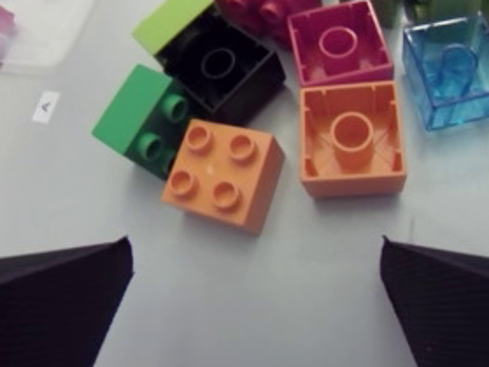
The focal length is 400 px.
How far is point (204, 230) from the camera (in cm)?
14.3
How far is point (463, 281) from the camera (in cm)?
6.6
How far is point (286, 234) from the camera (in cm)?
13.4
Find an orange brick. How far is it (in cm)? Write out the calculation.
Pixel: (226, 167)
Opposite edges: (209, 218), (239, 128)
Apparent size = √((239 - 209)² + (218 - 128)²) = 95 px
True size ≈ 3.0 cm
Depth = focal length · true size / apparent size = 400 · 3.0 / 95 = 12.6 cm
